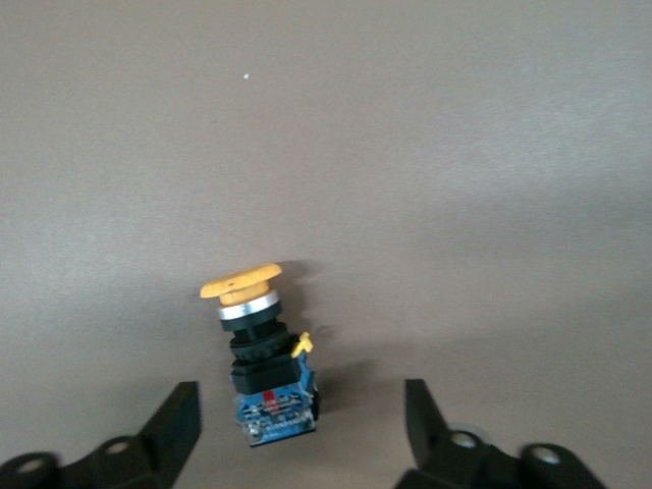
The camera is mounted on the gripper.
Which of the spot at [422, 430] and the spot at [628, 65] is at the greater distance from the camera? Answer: the spot at [628, 65]
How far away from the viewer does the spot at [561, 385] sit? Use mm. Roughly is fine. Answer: 191 mm
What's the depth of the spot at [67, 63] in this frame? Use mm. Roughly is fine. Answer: 198 mm
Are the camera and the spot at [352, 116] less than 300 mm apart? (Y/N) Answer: Y
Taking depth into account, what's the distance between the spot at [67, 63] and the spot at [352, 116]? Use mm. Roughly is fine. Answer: 147 mm
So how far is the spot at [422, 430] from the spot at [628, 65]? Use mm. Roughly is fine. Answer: 190 mm
